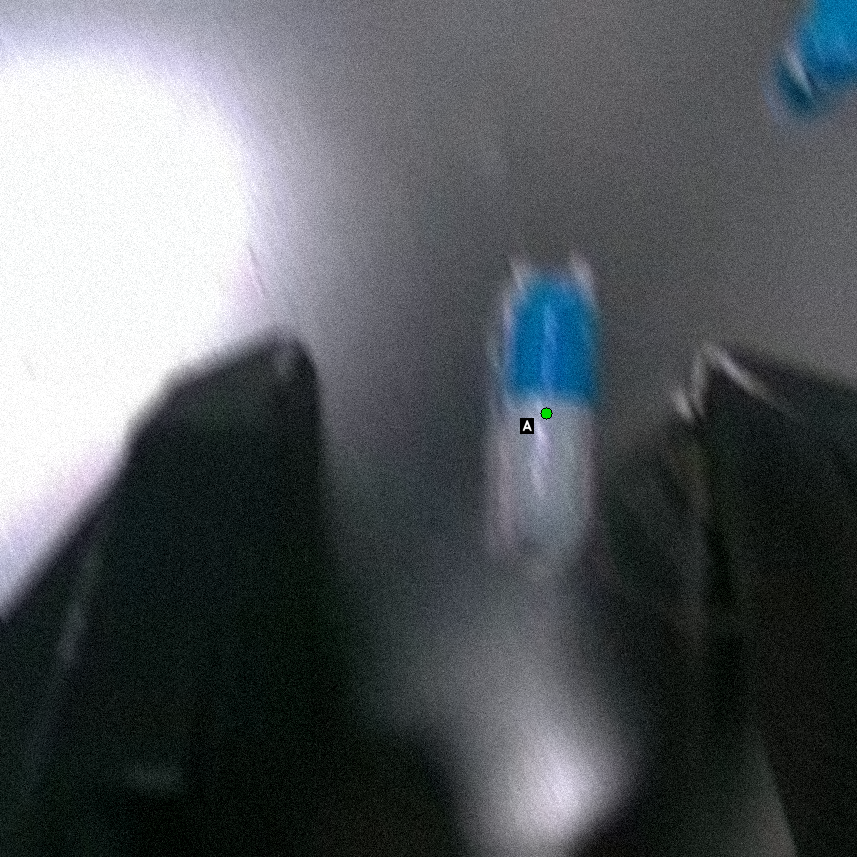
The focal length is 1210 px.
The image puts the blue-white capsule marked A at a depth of 106 mm.
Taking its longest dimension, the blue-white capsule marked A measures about 26 mm.
